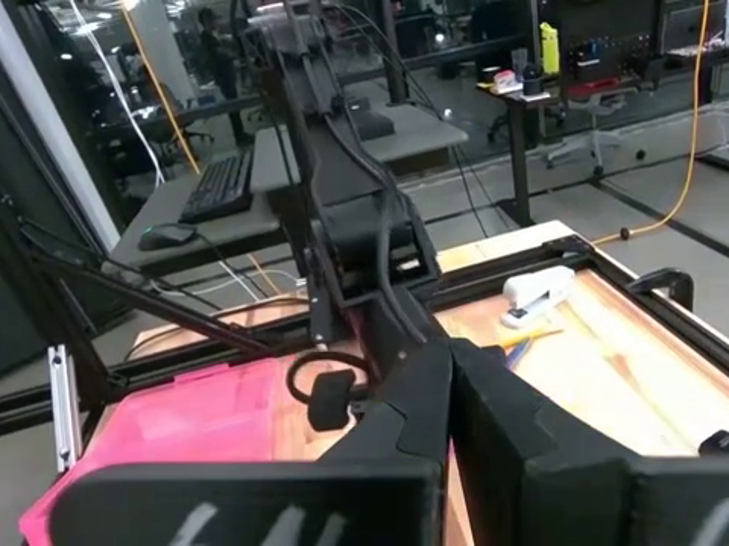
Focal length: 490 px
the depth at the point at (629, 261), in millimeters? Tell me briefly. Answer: Looking through the camera, the point at (629, 261) is about 2312 mm away.
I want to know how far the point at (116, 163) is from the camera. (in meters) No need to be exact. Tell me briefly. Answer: In camera coordinates, the point at (116, 163) has a depth of 3.55 m.
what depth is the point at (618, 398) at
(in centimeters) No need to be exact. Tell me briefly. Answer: Along the camera's viewing axis, the point at (618, 398) is 50 cm out.
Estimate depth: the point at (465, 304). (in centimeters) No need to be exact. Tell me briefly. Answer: From the viewpoint of this photo, the point at (465, 304) is 72 cm away.
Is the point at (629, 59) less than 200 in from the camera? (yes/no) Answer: Yes.
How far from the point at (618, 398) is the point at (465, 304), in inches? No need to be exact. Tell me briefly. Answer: The straight-line distance between the point at (465, 304) and the point at (618, 398) is 11 in.
